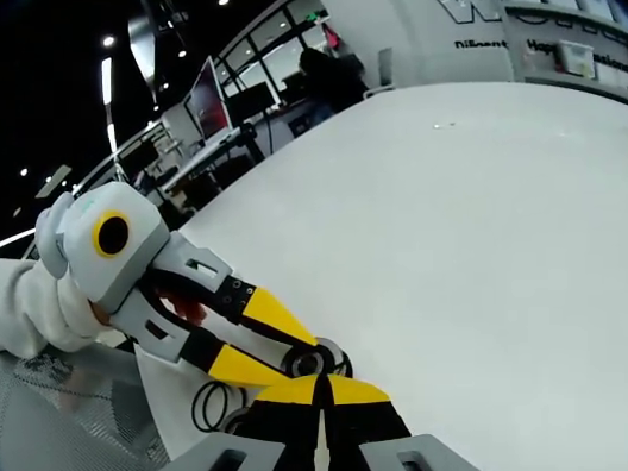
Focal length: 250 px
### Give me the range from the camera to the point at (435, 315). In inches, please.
5.6

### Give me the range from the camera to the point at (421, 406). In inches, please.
4.0

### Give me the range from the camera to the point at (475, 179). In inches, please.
9.1

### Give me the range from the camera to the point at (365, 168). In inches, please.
13.9

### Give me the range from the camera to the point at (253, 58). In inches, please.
117.1

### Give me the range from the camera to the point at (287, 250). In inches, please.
10.5

